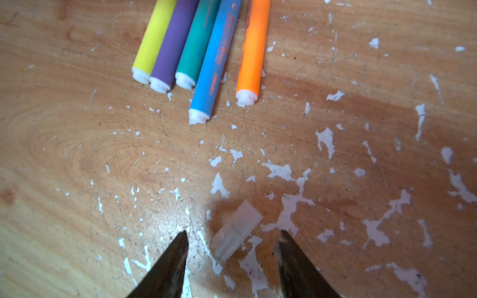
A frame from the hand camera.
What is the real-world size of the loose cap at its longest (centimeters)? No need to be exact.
4

